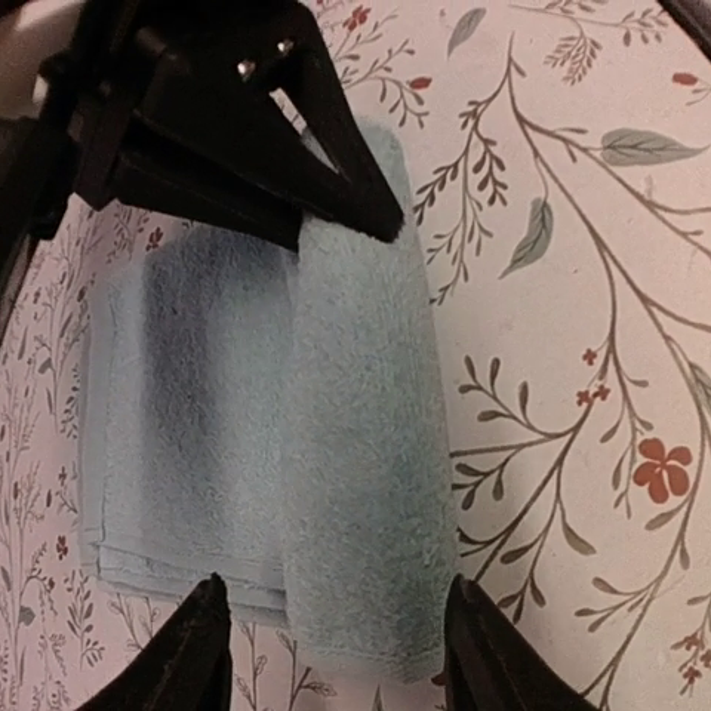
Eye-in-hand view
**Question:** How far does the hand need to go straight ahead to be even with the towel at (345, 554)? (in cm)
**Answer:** 1.5 cm

